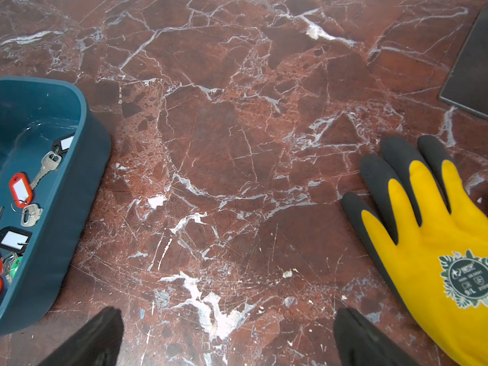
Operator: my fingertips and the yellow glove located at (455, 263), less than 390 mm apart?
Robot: yes
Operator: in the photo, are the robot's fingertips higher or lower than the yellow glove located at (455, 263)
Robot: lower
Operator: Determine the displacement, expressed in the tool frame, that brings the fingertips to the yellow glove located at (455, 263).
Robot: right 181 mm, down 42 mm and forward 74 mm
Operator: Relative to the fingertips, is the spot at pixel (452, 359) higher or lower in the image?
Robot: lower
